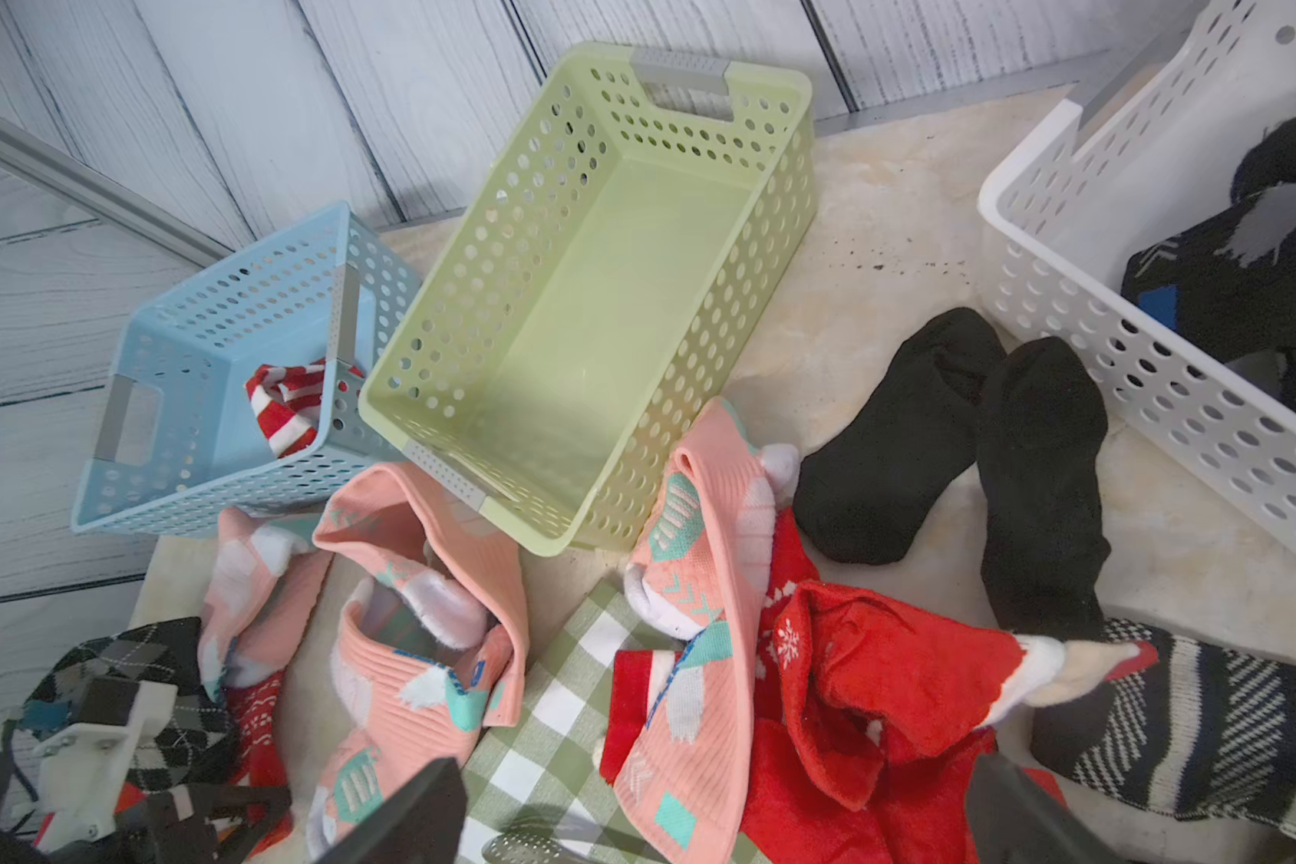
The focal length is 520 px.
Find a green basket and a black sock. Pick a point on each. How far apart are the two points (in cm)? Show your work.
Green basket: pixel (599, 285), depth ≈ 40.7 cm
Black sock: pixel (875, 477), depth ≈ 29.6 cm
Gap in the image plane ≈ 23.1 cm
Depth gap = 40.7 - 29.6 = 11.1 cm
Straight-line distance = √(gap in the image plane² + depth gap²) = √(23.1² + 11.1²) = 25.6 cm
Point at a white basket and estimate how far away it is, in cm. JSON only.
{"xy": [1279, 43], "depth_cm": 27.3}
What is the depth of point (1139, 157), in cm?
29.8
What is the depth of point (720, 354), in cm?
32.7
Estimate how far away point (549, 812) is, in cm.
31.5
